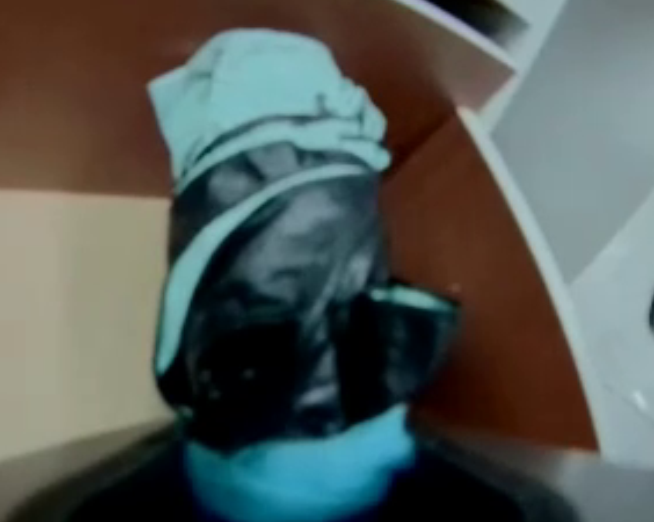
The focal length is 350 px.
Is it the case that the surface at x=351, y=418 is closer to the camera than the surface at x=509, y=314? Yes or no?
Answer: Yes
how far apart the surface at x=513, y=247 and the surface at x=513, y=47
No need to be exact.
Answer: About 9 cm
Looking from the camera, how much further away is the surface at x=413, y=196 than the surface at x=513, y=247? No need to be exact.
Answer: About 4 cm
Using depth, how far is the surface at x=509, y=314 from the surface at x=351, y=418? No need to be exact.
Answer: About 10 cm
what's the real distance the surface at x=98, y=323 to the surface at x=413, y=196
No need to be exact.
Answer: About 16 cm
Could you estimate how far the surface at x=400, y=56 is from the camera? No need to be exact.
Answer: About 12 cm
